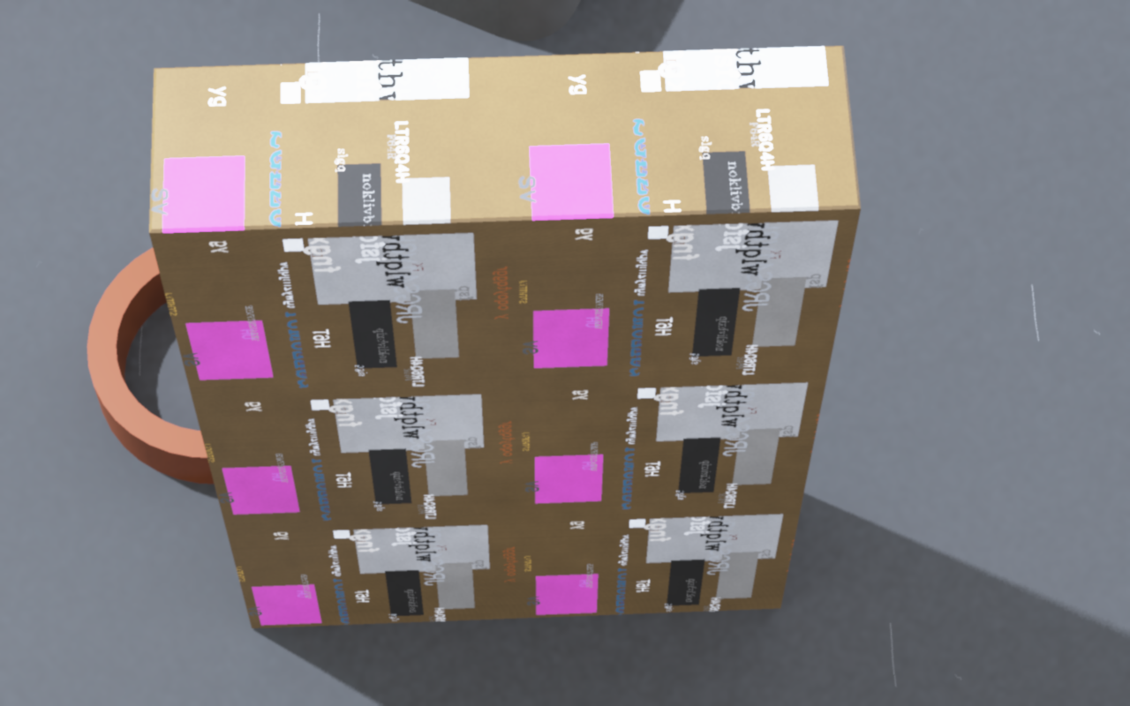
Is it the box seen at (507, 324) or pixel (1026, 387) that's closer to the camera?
the box seen at (507, 324)

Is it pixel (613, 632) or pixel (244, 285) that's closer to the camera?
pixel (244, 285)

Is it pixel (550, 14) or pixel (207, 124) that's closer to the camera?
pixel (207, 124)

